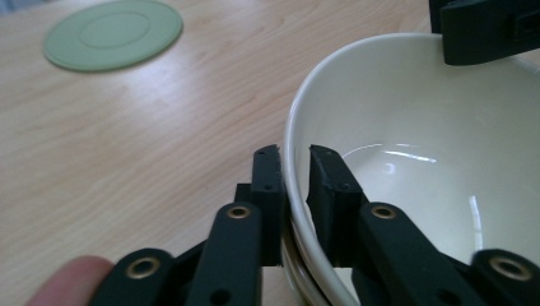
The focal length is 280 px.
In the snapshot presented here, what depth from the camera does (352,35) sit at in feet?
1.101

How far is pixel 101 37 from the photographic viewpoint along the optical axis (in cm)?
32.4

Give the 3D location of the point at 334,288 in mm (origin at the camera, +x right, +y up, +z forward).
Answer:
(16, -34, 70)

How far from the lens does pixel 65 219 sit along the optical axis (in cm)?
19.4

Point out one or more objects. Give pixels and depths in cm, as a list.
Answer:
- flat green round disc (113, 33): 32.9 cm

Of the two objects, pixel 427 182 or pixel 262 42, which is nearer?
pixel 427 182

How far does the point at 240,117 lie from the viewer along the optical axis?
253mm

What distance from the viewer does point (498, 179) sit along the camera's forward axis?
0.166 metres

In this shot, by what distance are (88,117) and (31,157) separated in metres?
0.054

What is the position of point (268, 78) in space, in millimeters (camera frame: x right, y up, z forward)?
(-2, 77, 286)

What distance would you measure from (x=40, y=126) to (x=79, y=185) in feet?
0.278

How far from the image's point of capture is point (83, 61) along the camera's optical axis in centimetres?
29.6

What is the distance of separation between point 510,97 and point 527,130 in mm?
20

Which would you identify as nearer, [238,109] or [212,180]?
[212,180]

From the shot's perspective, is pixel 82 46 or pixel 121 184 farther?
pixel 82 46

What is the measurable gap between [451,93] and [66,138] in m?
0.297

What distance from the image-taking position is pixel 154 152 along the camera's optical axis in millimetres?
229

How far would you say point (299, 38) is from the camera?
1.082ft
